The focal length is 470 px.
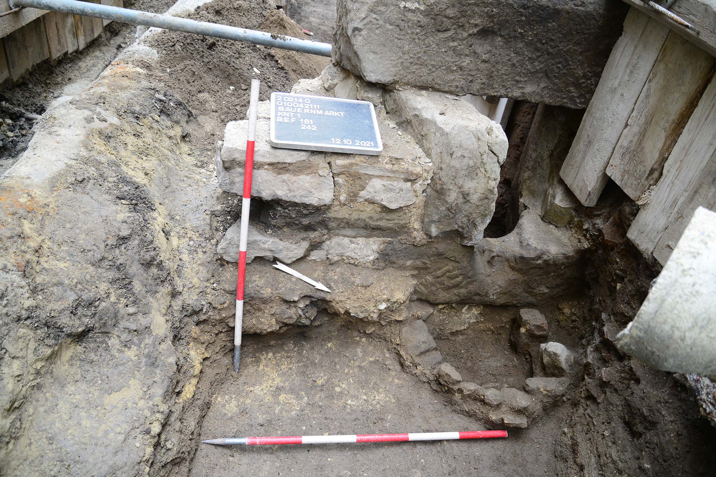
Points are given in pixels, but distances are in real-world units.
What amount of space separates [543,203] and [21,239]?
2962 millimetres

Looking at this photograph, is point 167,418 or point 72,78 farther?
point 72,78

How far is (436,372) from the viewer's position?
2.71 meters

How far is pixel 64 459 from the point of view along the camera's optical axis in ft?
5.64

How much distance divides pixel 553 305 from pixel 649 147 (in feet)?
3.89

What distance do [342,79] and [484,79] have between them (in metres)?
0.90

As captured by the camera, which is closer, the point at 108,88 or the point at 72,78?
the point at 108,88

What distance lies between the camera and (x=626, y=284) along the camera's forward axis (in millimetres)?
2609

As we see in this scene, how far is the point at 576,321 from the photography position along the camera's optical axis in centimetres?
302

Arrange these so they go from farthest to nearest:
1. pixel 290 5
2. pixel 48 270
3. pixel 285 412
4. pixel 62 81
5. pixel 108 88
1. pixel 290 5
2. pixel 62 81
3. pixel 108 88
4. pixel 285 412
5. pixel 48 270

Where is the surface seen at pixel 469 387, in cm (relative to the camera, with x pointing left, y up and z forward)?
(-62, -83, 262)

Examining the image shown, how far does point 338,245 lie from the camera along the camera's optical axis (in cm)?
267

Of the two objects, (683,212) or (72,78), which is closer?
(683,212)

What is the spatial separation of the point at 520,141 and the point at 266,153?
242 centimetres

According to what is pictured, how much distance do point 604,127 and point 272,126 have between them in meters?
1.90

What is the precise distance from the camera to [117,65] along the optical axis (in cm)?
337

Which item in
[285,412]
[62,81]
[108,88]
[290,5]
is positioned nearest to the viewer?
[285,412]

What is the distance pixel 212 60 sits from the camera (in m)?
3.87

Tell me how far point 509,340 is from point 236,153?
6.88 feet

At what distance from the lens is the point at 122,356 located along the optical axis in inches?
80.7

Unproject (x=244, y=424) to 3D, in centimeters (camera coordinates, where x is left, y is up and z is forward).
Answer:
(58, -95, 241)

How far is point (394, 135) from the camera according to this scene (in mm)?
2695

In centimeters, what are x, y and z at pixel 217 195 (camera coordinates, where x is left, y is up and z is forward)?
(86, 27, 290)
